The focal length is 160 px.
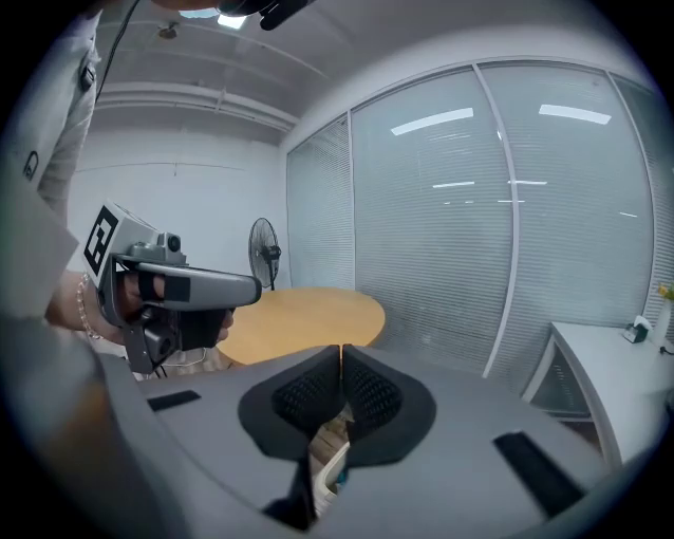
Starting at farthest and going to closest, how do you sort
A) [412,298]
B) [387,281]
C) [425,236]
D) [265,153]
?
[265,153] > [387,281] > [412,298] > [425,236]

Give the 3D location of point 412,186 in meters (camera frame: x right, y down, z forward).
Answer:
(0.477, -0.525, 0.884)

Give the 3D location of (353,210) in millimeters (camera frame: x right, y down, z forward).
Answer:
(130, -467, 1219)

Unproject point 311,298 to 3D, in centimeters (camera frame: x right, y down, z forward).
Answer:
(-17.9, 20.1, 108.7)

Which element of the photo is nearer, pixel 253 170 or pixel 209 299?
pixel 209 299

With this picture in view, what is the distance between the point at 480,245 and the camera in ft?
2.247

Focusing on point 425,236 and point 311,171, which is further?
point 311,171

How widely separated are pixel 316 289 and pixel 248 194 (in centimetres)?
139.8

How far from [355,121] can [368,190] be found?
659 mm

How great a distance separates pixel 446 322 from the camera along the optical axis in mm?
867

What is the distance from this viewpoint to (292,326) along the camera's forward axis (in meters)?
0.713

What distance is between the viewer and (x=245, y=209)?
5.395 feet

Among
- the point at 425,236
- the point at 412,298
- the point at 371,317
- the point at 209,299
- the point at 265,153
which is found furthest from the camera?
the point at 265,153

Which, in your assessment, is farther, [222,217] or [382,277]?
[222,217]

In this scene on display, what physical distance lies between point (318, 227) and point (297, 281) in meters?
0.765

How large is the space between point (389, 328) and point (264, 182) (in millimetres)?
2098

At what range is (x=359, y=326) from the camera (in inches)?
28.13

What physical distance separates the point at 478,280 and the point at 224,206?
229.6 cm

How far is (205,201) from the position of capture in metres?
1.338

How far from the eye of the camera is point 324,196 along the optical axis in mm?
1402

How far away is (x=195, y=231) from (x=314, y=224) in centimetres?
125.9

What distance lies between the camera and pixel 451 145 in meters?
0.661

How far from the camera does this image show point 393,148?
90.3cm
